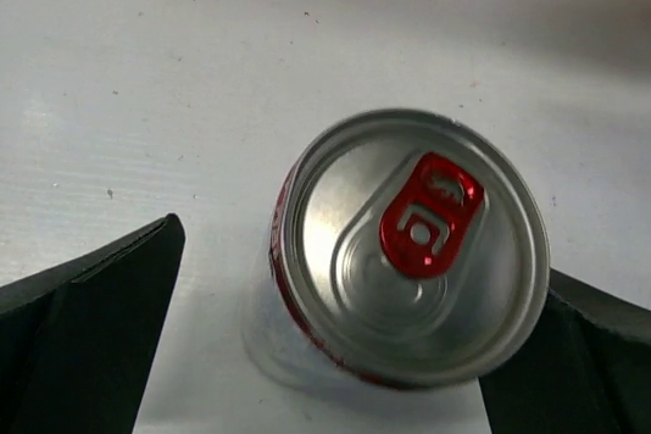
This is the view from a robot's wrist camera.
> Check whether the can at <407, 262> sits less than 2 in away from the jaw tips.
no
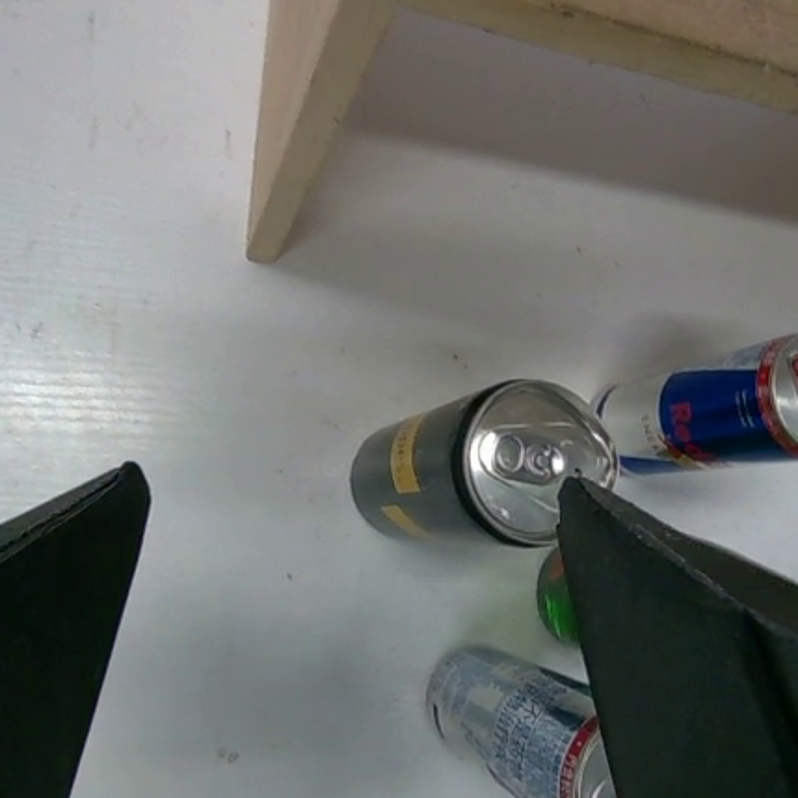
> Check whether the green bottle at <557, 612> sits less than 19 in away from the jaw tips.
yes
